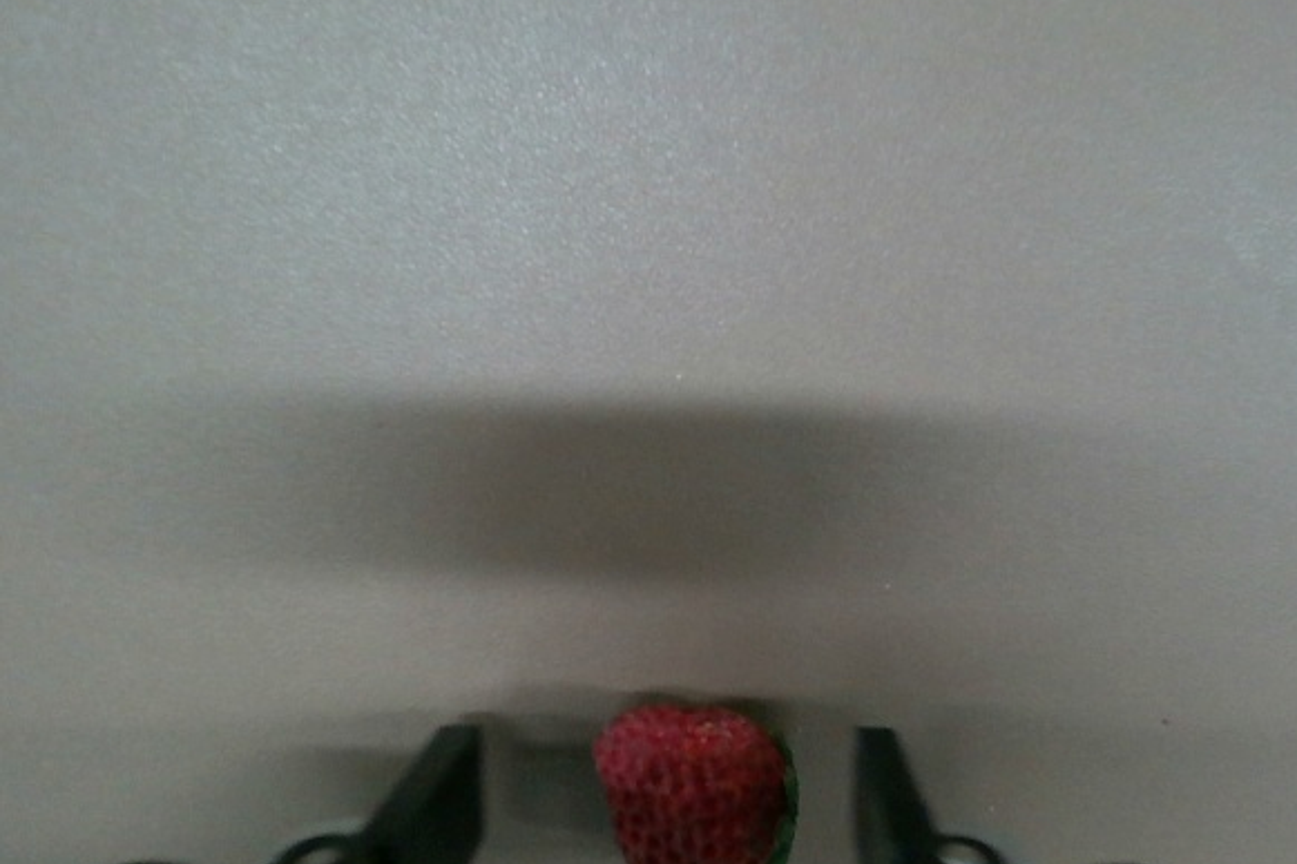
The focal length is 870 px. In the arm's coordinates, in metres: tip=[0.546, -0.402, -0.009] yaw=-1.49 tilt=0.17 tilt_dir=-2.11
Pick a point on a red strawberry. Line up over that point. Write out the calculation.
Red strawberry: at (697, 780)
Spot straight below the gripper: (667, 765)
Error right in the image ≈ 0.004 m
Error up in the image ≈ 0.009 m
Image right, in the arm's axes = (cos(yaw), sin(yaw)) = (cos(-1.49), sin(-1.49)) = (0.081, -0.997)
Image up, in the arm's axes = (-sin(yaw), cos(yaw)) = (0.997, 0.081)
Move = error right × image right + error up × image up = 0.004 × (0.081, -0.997) + 0.009 × (0.997, 0.081) = (0.009, -0.003) m
New position = tip + move = (0.546, -0.402) + (0.009, -0.003) = (0.555, -0.405) m
Distance to move = √(0.009² + (-0.003)²) = 0.009 m
Lined up to begin with (within 0.02 m)? 0.009 < 0.02, so yes
